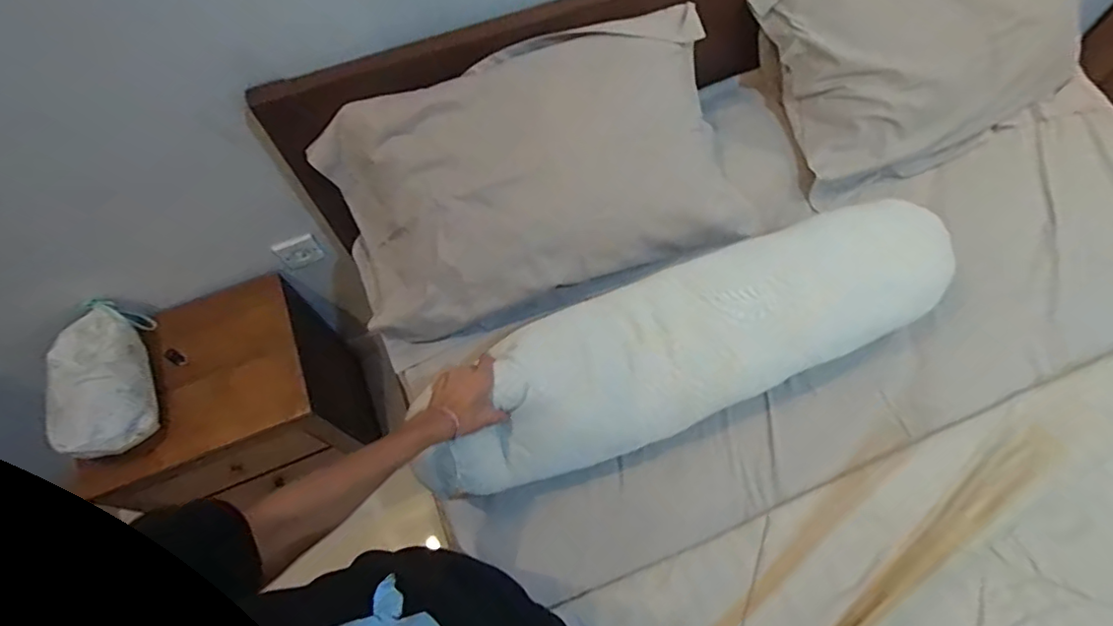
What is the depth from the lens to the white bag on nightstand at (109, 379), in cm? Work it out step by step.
Opposite edges: (101, 299), (101, 457)
Real size across the view ≈ 28.2 cm
Size in pixels = 457 - 299 = 158 px
Focal length ≈ 560 px
Distance = focal length * real size / size in pixels = 560 * 28.2 / 158 = 99.9 cm
